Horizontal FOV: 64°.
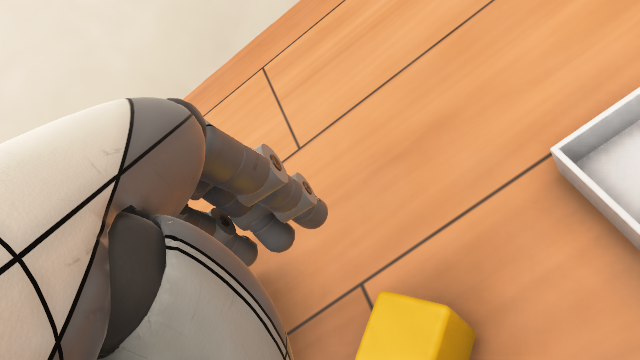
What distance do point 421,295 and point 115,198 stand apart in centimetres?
18.8

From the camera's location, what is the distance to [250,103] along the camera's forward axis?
42.0 centimetres

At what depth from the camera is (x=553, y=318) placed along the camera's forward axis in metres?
0.21

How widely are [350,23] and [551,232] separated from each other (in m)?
0.24

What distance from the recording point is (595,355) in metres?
0.19

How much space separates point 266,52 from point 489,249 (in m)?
0.28

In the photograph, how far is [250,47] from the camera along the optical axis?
0.47 meters

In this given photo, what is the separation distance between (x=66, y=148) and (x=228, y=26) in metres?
1.69

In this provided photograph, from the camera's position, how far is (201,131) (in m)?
0.13

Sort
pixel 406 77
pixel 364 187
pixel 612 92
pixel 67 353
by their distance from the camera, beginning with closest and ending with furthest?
pixel 67 353, pixel 612 92, pixel 364 187, pixel 406 77

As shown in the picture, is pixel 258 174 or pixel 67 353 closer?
pixel 67 353

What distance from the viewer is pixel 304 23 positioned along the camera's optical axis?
0.44 m

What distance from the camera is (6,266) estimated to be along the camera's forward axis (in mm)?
61

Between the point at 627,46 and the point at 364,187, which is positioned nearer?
the point at 627,46

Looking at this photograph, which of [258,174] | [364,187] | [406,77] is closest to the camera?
[258,174]

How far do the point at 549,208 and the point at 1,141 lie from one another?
187.5 centimetres

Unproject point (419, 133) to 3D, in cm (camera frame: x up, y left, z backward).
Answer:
(2.7, -5.8, -30.0)

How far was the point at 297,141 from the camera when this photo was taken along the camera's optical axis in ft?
1.18

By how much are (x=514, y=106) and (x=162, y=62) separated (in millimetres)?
1588

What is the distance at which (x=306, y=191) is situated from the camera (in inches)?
8.09

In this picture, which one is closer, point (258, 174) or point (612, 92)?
point (258, 174)

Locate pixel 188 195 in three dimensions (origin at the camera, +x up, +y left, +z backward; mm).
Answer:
(-4, 30, -118)

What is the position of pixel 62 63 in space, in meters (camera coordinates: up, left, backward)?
(0.363, 0.803, -1.596)
